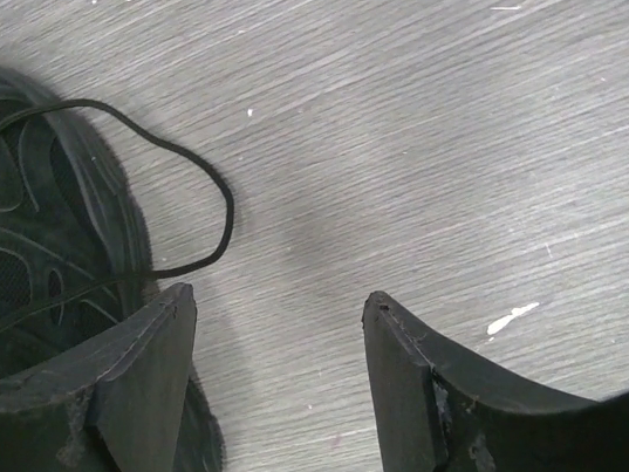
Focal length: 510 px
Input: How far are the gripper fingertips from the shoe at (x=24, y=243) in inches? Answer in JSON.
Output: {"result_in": 5.3}
